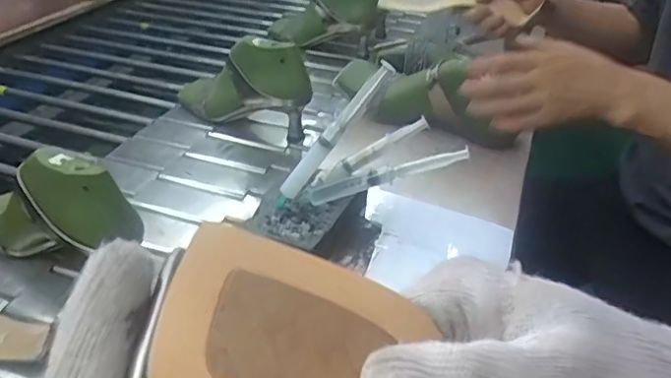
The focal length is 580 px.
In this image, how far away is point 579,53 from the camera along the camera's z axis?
60.9cm

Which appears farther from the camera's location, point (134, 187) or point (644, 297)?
point (644, 297)

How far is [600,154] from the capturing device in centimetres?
89.9

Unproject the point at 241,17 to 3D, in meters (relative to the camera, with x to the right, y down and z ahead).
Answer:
(-0.219, -0.400, 1.341)

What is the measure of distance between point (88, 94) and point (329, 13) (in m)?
0.46

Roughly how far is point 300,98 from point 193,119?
19.3 cm

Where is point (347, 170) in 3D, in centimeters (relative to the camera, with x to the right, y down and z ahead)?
(1.2, -1.8, 56.9)

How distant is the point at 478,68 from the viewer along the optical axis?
66.8 cm

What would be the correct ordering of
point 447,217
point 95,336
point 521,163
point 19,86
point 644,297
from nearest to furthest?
1. point 95,336
2. point 447,217
3. point 521,163
4. point 644,297
5. point 19,86

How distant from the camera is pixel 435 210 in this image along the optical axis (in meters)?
0.62

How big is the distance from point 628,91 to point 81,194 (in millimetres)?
539

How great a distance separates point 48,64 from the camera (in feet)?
3.52

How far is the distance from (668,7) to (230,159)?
0.67 metres

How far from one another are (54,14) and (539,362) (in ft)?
4.20

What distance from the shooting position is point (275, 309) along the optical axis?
177mm

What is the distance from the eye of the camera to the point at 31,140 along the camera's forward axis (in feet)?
2.74

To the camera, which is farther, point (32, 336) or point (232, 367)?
point (32, 336)

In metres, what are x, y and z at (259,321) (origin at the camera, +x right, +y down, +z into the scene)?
(-0.023, 0.039, 0.171)

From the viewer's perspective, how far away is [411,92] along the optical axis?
0.75 m

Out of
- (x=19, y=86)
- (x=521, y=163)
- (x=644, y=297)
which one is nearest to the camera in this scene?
(x=521, y=163)

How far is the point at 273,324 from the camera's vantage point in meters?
0.17

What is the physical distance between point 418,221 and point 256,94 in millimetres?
317

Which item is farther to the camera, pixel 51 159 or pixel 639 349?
pixel 51 159
